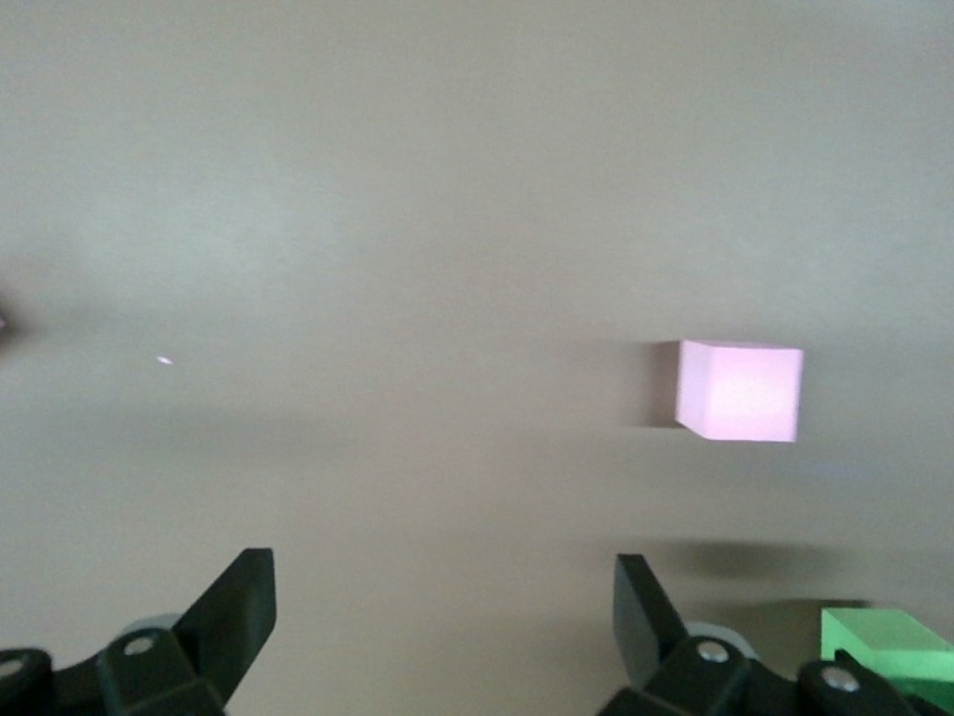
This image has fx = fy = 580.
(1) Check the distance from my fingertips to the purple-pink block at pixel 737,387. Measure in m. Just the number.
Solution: 0.286
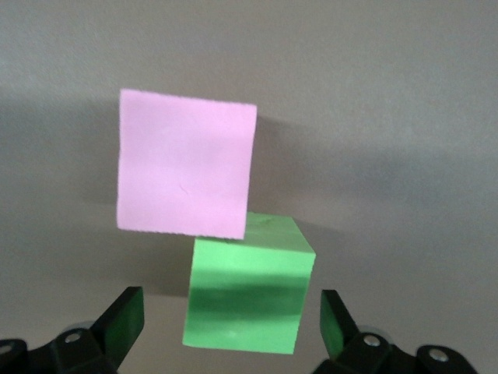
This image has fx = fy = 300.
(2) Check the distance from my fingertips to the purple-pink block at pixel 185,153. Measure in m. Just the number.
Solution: 0.087
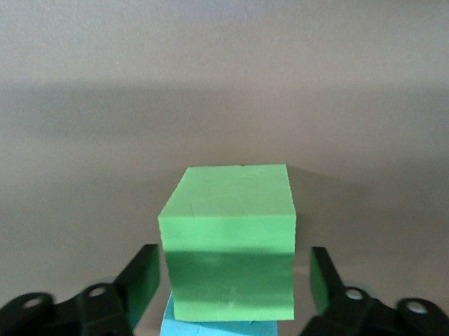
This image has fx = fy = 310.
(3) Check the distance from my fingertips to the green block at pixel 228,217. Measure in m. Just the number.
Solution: 0.055
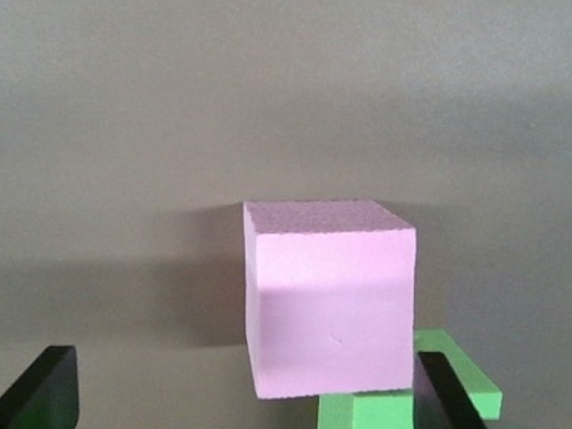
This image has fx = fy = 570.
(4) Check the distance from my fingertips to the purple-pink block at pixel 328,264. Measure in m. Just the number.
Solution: 0.055
